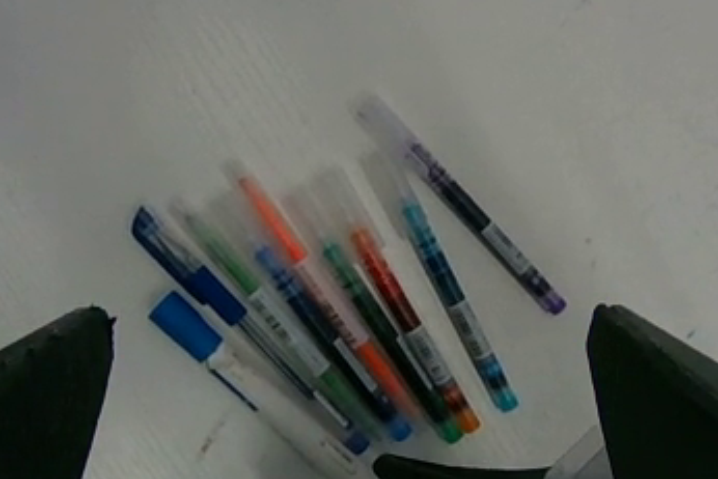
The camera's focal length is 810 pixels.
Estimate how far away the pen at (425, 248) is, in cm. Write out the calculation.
True span ~ 13.5 cm
Edge pixels: (382, 161), (505, 410)
Span in the image = sqrt((505 - 382)**2 + (410 - 161)**2) = 278 px
Depth = focal length * true span / span in the image = 810 * 13.5 / 278 = 39.3 cm
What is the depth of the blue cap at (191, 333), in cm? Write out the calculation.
True span ~ 3.2 cm
Edge pixels: (160, 302), (211, 353)
Span in the image = sqrt((211 - 160)**2 + (353 - 302)**2) = 72 px
Depth = focal length * true span / span in the image = 810 * 3.2 / 72 = 36.0 cm
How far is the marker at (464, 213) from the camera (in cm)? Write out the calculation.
True span ~ 14.3 cm
Edge pixels: (360, 99), (555, 312)
Span in the image = sqrt((555 - 360)**2 + (312 - 99)**2) = 289 px
Depth = focal length * true span / span in the image = 810 * 14.3 / 289 = 40.1 cm
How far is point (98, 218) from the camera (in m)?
0.35
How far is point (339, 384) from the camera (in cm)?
37.2
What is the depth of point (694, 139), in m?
0.44
